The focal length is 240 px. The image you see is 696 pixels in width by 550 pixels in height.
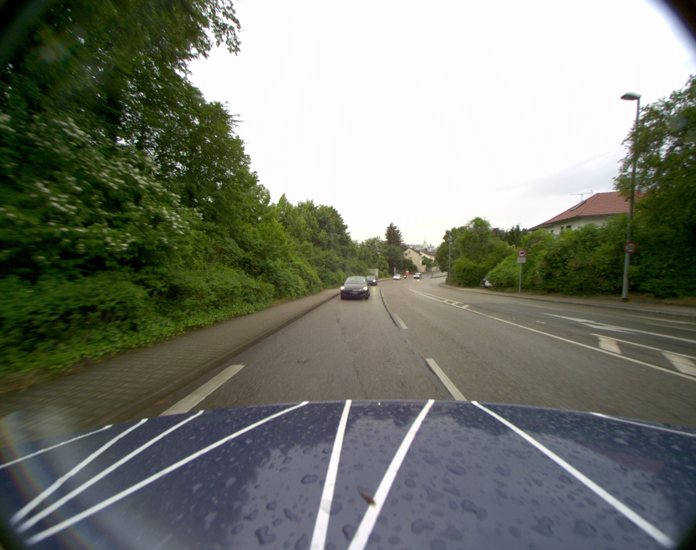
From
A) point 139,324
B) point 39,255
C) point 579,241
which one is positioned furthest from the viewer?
point 579,241

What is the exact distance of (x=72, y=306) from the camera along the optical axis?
3.73m

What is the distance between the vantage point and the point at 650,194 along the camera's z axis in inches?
399

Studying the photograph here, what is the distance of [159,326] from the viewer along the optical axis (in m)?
5.49

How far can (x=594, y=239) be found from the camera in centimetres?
1567

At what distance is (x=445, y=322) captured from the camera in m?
8.52

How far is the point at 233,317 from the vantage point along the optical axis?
25.3 feet

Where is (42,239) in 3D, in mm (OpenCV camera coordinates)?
(-4526, -564, 3598)

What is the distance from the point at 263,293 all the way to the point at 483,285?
29549 mm

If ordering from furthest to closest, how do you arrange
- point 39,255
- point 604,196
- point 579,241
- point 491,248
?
1. point 491,248
2. point 604,196
3. point 579,241
4. point 39,255

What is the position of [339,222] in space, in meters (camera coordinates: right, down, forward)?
(-2.03, -11.67, 51.52)

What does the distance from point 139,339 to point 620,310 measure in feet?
58.7

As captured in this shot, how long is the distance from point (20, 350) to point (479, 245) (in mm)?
42426

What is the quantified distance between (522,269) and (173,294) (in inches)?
938

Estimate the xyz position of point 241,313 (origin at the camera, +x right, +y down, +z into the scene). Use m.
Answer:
(-3.60, 1.19, 8.16)

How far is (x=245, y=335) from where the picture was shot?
244 inches

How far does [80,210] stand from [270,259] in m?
9.21

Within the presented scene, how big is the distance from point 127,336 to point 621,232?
817 inches

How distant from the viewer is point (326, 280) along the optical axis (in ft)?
79.6

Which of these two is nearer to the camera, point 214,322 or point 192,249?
point 214,322

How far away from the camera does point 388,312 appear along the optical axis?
10.7 meters

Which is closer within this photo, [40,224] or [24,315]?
[24,315]
